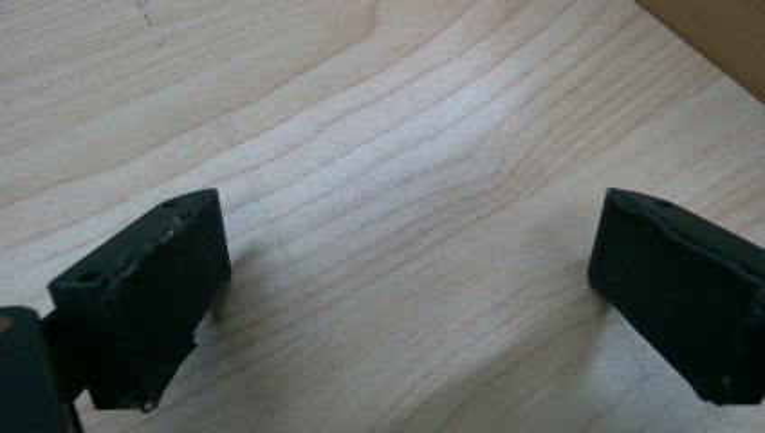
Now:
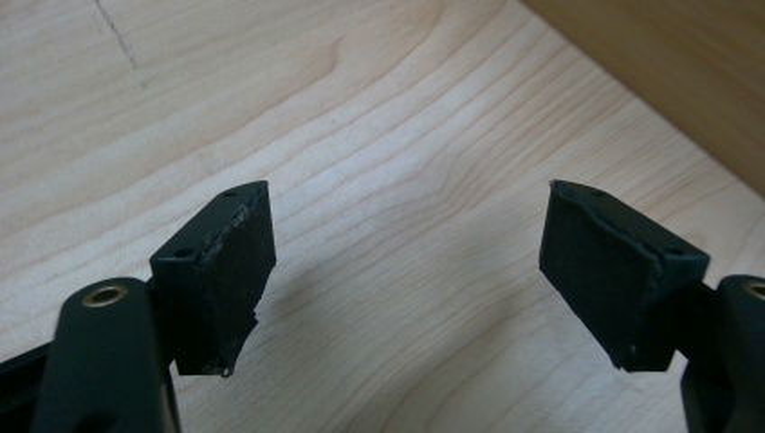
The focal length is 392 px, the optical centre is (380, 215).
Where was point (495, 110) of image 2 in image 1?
[557, 85]
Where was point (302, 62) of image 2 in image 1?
[336, 23]
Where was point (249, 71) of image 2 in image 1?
[277, 32]
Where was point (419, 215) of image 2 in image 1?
[469, 202]
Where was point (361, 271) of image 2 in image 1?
[402, 264]
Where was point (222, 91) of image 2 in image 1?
[246, 53]
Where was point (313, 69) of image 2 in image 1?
[348, 32]
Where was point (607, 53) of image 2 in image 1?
[693, 20]
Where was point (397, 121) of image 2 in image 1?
[444, 93]
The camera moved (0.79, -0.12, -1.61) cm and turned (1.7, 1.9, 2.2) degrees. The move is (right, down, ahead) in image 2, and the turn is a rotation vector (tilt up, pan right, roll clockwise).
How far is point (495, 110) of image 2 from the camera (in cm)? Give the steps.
Match in image 1: (557, 85)
Lens distortion: small
Corrected for the turn = (557, 85) rotated by (-1.7, -1.9, -2.2) degrees = (535, 93)
Shift in x = 535 - 495 = 40 px
Pixels from centre = 535 - 380 = 155 px
Depth = (focal length * move right - pixels from centre * move ahead) / shift = (392 * 0.79 - 155 * (-1.61)) / 40 = (309.68 - (-249.55)) / 40 = 559.23 / 40 = 14.0 cm
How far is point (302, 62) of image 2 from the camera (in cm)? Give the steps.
Match in image 1: (336, 23)
Lens distortion: small
Corrected for the turn = (336, 23) rotated by (-1.7, -1.9, -2.2) degrees = (316, 38)
Shift in y = 38 - 62 = -24 px
Pixels from centre = 38 - 215 = -177 px
Depth = (focal length * move down - pixels from centre * move ahead) / shift = (392 * (-0.12) - (-177) * (-1.61)) / (-24) = (-47.04 - 284.97) / (-24) = -332.01 / (-24) = 13.8 cm
